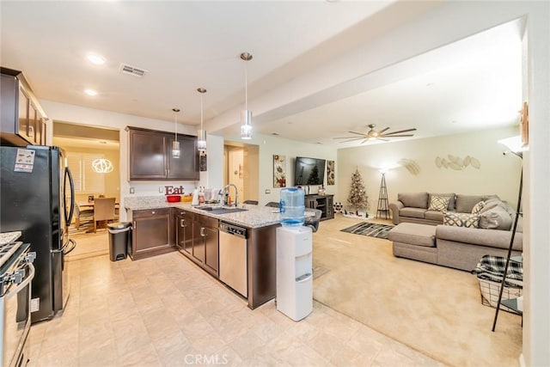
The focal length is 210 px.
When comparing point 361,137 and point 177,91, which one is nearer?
point 177,91

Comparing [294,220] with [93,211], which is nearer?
[294,220]

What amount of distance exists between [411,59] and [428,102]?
2.42 meters

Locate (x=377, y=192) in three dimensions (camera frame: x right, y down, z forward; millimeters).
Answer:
(3682, 339, 7543)

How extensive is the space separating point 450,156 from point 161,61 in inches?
291

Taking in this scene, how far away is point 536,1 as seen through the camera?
123 cm

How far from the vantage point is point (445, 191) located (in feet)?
20.5

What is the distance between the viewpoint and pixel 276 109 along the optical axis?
294 cm

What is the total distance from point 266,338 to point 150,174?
11.5ft

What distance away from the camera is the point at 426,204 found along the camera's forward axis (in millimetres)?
6262

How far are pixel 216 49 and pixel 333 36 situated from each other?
1.10 m

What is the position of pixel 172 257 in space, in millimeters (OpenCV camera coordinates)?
(-1770, 1273, 3625)

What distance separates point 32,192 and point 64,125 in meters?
3.44

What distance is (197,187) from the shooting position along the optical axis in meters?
4.81

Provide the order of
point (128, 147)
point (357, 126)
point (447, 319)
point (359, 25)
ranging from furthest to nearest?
point (357, 126) → point (128, 147) → point (447, 319) → point (359, 25)

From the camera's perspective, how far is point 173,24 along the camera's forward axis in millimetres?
1733

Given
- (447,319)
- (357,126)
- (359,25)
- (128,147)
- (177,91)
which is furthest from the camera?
(357,126)

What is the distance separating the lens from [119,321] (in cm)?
202

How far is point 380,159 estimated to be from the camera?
7.43 m

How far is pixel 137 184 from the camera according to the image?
413cm

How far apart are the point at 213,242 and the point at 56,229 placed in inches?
61.3

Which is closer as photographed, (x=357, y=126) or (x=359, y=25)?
(x=359, y=25)

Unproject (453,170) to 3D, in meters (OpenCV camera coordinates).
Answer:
(5.17, -0.37, 6.10)
